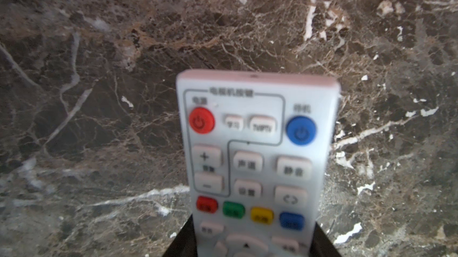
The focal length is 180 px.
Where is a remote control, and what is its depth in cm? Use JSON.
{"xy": [256, 140], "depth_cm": 5.5}
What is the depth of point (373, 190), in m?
0.171
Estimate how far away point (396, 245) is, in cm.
18.1
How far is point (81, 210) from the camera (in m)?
0.127
